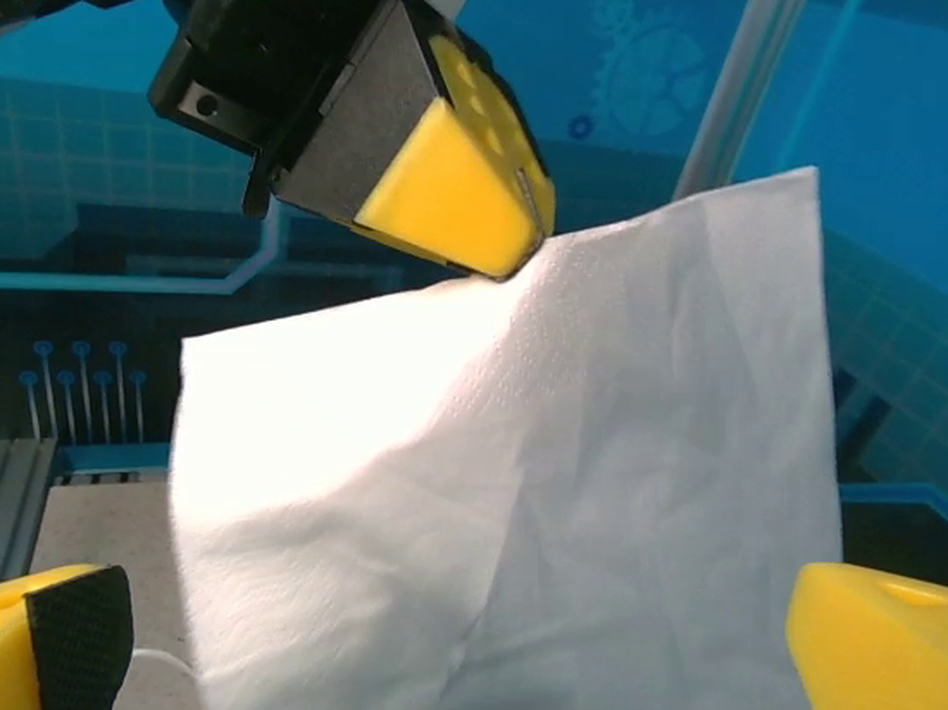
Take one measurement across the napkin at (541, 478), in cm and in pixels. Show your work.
Real size ≈ 19.6 cm
Edge pixels: (169, 502), (835, 460)
Size in the image = √((835 - 169)² + (502 - 460)²) = 667 px
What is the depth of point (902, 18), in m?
0.61
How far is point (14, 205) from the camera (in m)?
0.63
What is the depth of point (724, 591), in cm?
20.4
